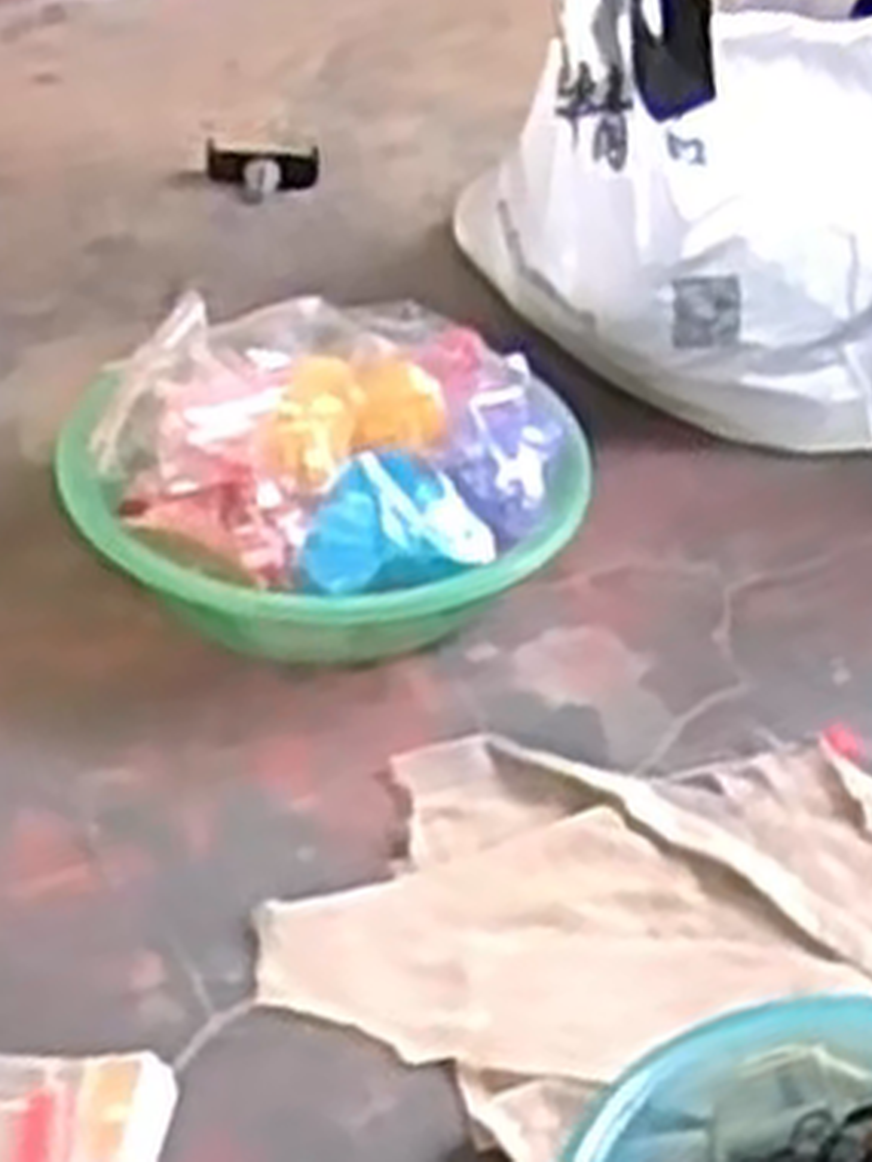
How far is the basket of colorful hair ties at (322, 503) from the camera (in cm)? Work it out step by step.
Edges: (51, 476), (593, 476)
Real size: about 25.5 cm
Apparent size = 593 - 51 = 542 px
Focal length: about 2290 px
Distance from the camera = focal length * real size / apparent size = 2290 * 25.5 / 542 = 107.7 cm
